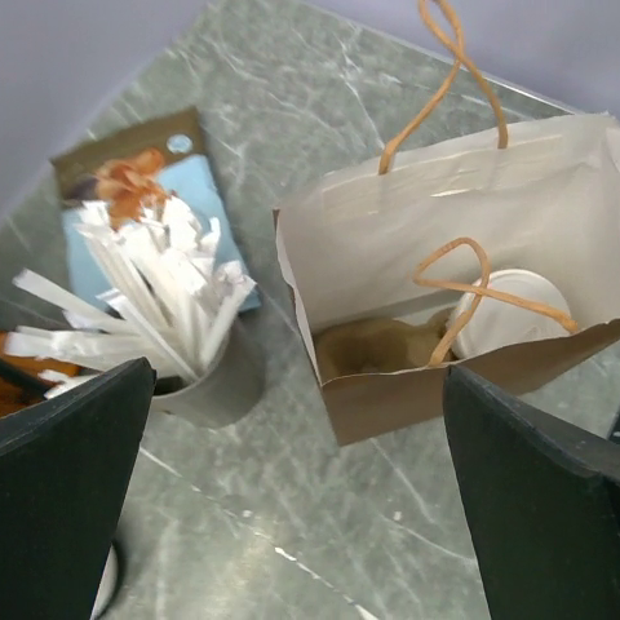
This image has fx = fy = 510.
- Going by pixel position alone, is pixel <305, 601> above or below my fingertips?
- below
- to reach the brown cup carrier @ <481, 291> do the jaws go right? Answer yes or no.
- yes
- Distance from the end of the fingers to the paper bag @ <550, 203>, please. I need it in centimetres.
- 30.6cm
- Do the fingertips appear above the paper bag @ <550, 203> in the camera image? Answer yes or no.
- no
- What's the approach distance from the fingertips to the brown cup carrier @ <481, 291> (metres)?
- 0.097m
